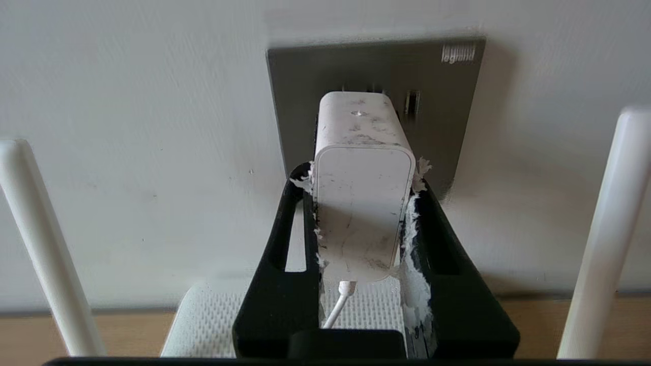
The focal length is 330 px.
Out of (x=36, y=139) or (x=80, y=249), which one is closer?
(x=36, y=139)

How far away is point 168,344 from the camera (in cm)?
20.3

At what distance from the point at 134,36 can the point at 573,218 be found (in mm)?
262

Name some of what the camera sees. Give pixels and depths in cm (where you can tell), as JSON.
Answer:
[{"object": "adapter", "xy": [361, 203]}, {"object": "socket plate", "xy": [447, 102], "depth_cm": 14.5}]

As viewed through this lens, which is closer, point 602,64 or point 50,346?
point 602,64

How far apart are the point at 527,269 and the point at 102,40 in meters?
0.283

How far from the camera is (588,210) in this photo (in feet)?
0.678

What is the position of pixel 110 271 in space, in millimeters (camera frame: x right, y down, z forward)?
(-151, 59, 230)

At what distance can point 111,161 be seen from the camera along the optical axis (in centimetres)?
17.2

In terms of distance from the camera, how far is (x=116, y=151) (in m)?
0.168

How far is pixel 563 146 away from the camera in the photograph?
0.575ft

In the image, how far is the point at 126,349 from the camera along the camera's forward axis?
0.775 feet

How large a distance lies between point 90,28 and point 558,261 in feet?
0.990

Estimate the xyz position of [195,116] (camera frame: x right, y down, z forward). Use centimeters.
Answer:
(-6.2, -3.4, 15.6)

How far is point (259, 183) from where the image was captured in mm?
183

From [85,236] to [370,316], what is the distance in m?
0.185

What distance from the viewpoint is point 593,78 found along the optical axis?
0.153 metres
